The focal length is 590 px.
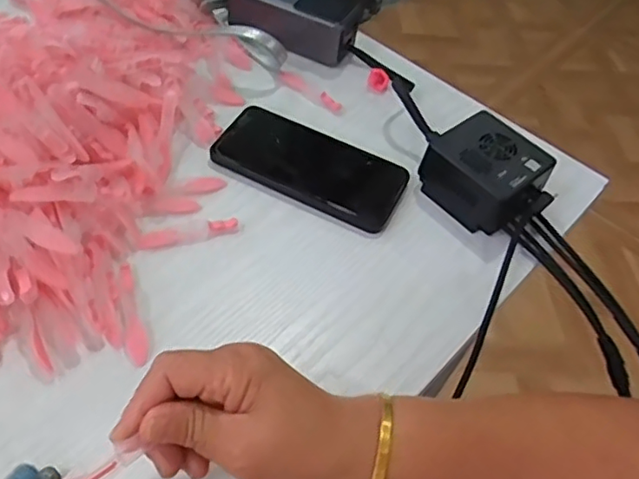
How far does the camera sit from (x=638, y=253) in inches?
64.86

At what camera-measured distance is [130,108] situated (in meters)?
0.50

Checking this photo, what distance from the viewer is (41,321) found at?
381 millimetres

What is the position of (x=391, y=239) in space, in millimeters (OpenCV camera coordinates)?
(56, 0, 468)

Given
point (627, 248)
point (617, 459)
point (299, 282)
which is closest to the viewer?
point (617, 459)

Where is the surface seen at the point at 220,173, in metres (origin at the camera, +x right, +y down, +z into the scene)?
(-0.082, -0.056, 0.487)

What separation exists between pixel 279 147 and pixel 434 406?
0.27 m

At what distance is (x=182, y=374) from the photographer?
0.918ft

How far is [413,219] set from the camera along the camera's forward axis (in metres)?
0.48

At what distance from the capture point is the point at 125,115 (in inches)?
19.43

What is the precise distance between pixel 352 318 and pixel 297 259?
2.46 inches

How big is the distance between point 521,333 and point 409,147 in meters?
0.91

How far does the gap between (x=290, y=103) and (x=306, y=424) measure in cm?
34.3

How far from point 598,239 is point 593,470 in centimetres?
146.0

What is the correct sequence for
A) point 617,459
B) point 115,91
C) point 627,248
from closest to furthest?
point 617,459
point 115,91
point 627,248

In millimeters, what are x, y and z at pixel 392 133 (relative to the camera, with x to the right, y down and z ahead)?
(67, -97, 540)

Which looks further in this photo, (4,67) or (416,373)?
(4,67)

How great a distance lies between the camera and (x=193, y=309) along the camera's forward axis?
409mm

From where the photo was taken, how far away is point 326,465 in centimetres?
28.4

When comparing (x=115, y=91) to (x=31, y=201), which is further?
(x=115, y=91)

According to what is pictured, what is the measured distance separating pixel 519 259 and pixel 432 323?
0.10 meters

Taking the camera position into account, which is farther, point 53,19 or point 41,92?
point 53,19

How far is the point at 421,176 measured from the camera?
1.639ft
